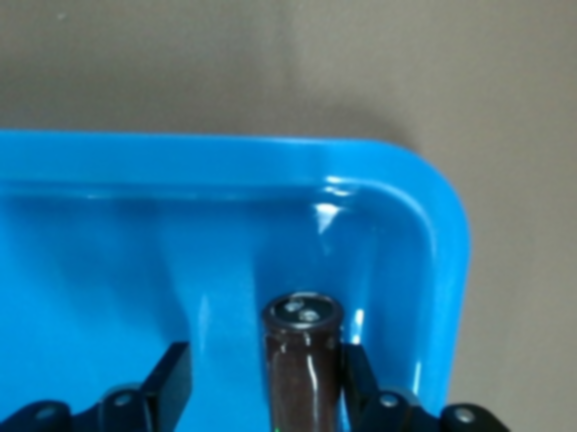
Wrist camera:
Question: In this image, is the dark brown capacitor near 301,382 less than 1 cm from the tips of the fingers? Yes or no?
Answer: no

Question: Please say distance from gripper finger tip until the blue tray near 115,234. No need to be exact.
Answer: 8 cm from the fingertips.

